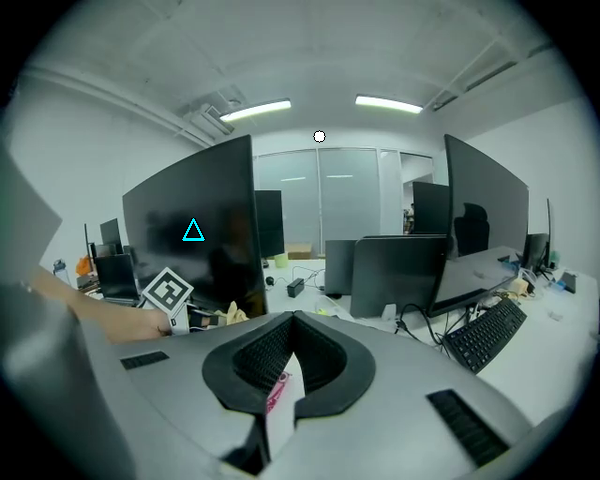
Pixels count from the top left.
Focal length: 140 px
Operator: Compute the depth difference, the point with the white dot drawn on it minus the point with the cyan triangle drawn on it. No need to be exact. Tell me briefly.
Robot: The point with the white dot drawn on it sits 2.1 m further back.
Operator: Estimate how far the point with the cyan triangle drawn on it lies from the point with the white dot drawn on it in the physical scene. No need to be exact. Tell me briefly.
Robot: I'd say 3.0 m.
